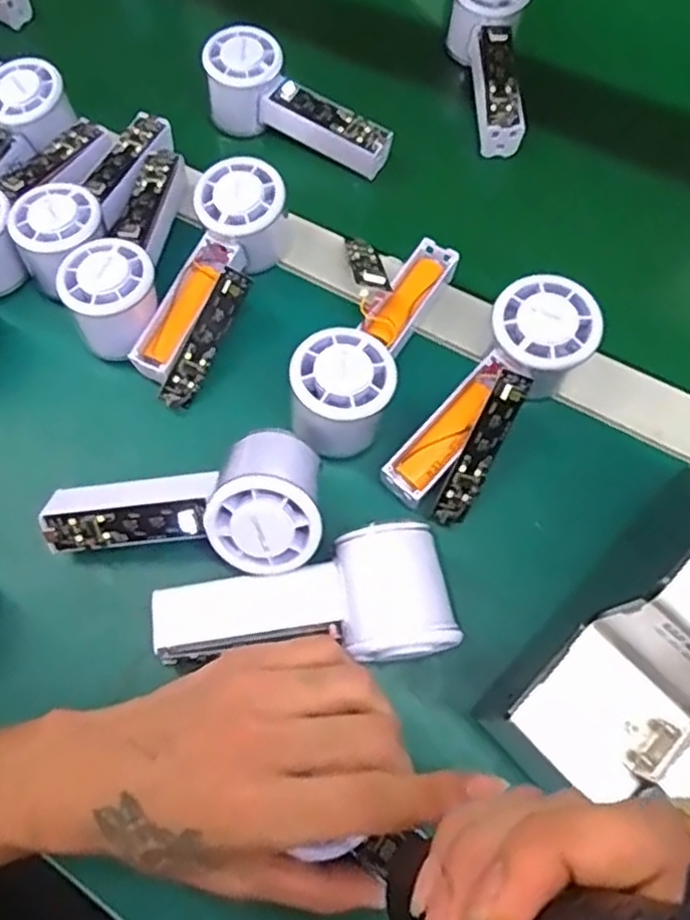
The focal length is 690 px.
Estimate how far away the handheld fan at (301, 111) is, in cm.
50.5
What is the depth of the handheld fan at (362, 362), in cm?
42.2
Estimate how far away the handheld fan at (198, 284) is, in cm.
44.0
